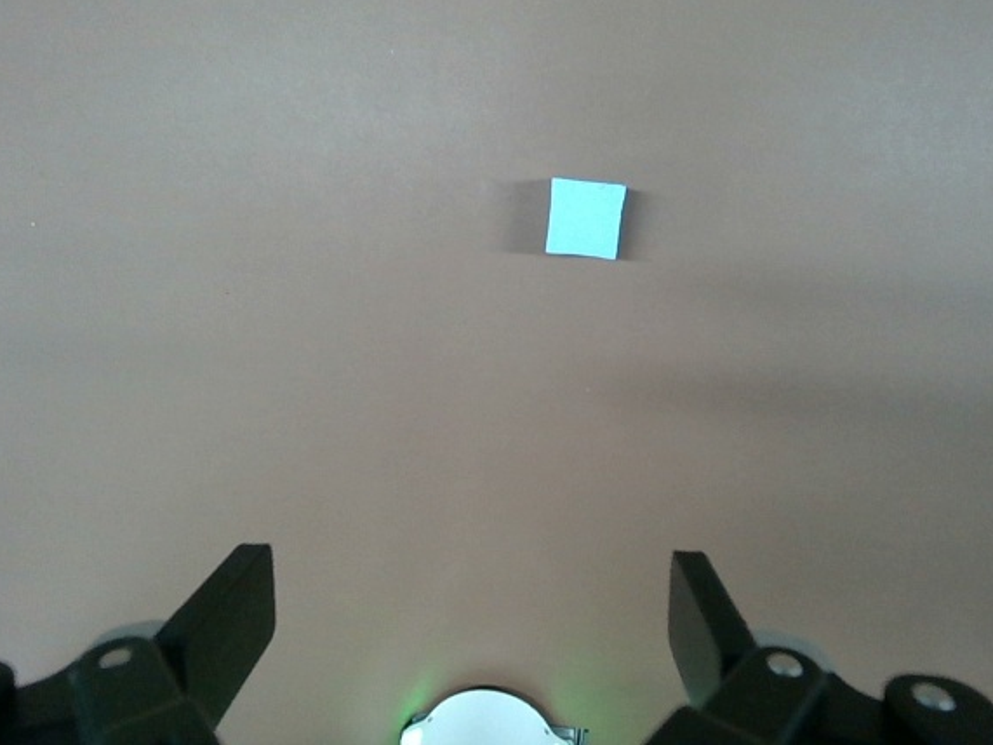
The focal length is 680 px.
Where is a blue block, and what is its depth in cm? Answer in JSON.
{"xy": [585, 218], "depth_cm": 53.8}
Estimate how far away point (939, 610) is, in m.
0.654
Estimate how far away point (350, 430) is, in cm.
65.8
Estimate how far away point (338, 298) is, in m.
0.630
